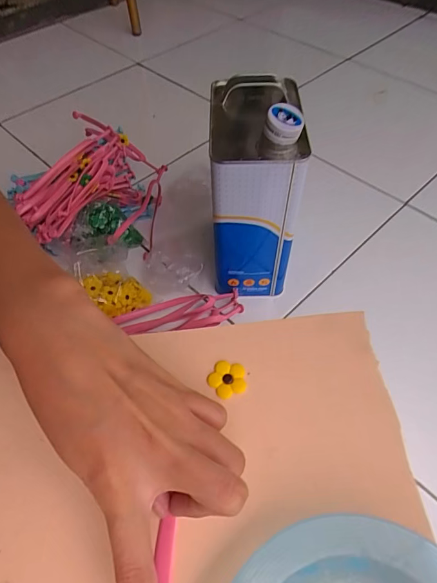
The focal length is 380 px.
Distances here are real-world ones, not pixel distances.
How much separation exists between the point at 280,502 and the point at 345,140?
102.7 centimetres

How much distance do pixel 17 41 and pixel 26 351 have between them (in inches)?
47.59

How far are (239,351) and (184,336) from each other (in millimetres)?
39

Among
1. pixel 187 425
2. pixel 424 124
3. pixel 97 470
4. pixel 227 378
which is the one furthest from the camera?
pixel 424 124

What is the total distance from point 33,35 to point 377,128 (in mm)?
965

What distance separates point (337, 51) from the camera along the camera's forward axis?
1053 mm

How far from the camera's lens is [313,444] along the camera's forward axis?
219 millimetres

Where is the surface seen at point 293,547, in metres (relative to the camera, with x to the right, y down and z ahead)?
(0.035, 0.118, 0.174)

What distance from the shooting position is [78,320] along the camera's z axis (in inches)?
7.33

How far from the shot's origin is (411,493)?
0.662ft

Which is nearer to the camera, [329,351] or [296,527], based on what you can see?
[296,527]

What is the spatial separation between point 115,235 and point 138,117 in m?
0.64

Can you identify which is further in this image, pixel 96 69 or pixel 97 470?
pixel 96 69

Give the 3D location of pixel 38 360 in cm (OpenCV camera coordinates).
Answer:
(-8.4, 3.2, 17.6)

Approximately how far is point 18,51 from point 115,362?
1223 mm

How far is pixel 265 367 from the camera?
245 mm

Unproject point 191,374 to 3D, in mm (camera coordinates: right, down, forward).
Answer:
(-17, 53, 241)

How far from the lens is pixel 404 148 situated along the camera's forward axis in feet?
3.55

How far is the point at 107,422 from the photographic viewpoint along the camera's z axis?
0.563 feet

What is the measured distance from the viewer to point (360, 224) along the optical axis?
2.287ft

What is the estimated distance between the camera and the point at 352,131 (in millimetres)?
995

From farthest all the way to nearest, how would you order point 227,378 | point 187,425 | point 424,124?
point 424,124
point 227,378
point 187,425

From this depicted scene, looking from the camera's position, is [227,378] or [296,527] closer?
[296,527]
